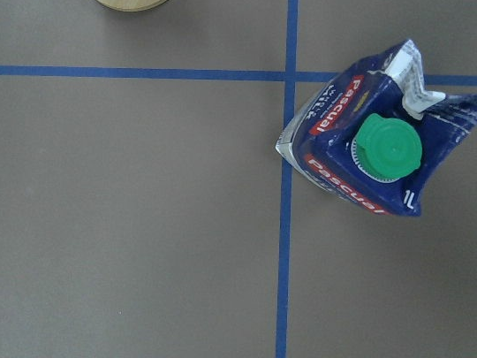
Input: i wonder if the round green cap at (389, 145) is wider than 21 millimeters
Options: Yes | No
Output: Yes
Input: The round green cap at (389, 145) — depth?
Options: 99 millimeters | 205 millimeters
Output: 205 millimeters
